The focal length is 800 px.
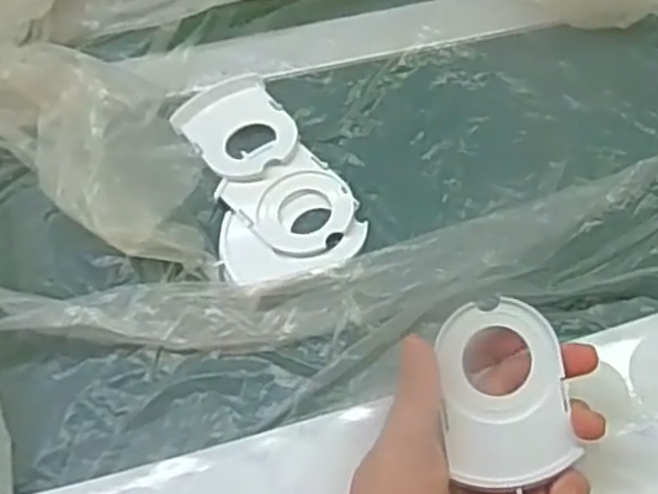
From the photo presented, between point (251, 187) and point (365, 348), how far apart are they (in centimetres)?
11.6

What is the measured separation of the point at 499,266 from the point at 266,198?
13.6 centimetres

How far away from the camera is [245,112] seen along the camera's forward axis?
484 millimetres

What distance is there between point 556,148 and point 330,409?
18.8cm

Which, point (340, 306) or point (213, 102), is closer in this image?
point (340, 306)

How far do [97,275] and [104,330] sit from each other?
0.128 ft

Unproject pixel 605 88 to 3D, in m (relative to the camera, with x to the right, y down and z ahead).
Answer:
(0.162, -0.093, 0.446)

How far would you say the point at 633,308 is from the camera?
38.2cm

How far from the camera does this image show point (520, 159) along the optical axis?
0.438 m

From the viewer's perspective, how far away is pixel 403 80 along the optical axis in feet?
1.575

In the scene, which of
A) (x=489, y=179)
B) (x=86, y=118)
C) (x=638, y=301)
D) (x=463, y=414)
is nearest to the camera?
(x=463, y=414)

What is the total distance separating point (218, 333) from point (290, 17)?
0.748 feet

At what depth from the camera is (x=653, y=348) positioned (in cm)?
36.7

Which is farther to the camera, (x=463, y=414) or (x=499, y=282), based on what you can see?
(x=499, y=282)

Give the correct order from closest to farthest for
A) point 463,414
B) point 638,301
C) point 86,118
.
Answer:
1. point 463,414
2. point 638,301
3. point 86,118

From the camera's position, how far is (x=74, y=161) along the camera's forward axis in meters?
0.462

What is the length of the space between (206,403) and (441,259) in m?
0.137

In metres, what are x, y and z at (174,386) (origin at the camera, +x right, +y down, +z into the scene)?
(-0.074, 0.068, 0.418)

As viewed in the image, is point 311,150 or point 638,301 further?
point 311,150

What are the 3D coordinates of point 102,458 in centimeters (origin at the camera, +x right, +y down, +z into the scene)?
(-10.5, 10.1, 41.0)

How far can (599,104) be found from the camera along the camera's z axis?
1.450 feet

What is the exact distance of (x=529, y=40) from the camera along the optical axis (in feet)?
1.560

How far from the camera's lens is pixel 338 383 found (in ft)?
1.310
